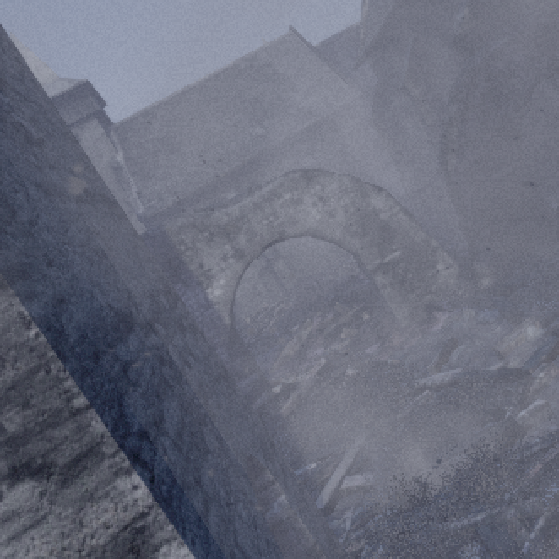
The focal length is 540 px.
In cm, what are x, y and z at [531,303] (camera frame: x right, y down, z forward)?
(379, 36, 770)

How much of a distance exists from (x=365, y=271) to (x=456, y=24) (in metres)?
6.93

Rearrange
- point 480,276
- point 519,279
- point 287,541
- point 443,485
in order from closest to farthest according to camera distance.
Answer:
1. point 287,541
2. point 443,485
3. point 519,279
4. point 480,276

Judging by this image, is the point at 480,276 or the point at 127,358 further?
the point at 480,276

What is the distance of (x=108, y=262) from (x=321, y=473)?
4860 mm

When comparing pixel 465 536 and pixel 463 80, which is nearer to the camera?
pixel 465 536

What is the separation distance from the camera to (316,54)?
31161 mm

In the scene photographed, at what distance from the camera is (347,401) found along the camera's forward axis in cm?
874

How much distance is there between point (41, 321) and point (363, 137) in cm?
2883

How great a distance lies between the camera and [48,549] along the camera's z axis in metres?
2.07

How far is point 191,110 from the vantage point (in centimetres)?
3152

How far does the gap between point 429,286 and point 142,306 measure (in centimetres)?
798

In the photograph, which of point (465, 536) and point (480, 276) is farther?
point (480, 276)

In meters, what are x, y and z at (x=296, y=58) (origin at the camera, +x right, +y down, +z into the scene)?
(1.08, -13.36, 31.49)

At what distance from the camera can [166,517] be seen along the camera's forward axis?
2089 mm

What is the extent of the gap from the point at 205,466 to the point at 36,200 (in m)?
1.56

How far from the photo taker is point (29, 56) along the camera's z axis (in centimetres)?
3174

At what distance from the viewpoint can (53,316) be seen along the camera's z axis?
2.20m

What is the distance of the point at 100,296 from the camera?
2.94 metres

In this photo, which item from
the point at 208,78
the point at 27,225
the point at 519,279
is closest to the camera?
the point at 27,225

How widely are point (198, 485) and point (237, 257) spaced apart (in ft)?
27.0

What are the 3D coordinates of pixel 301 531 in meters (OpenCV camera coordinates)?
(0.21, 1.91, 4.44)

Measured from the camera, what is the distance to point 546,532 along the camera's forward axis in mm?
3985
